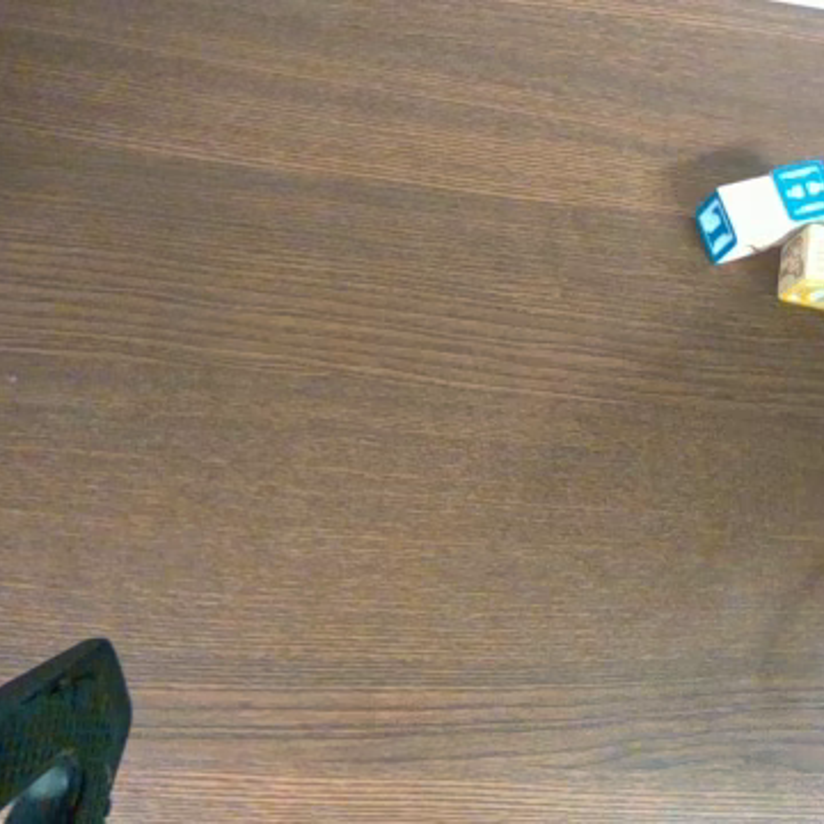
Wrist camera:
For alignment with the blue-and-white block, would you move the gripper left or right?
=> right
How much does the wrist need to advance for the fingertips to be even with the blue-and-white block in millimetres? Number only.
=> 308
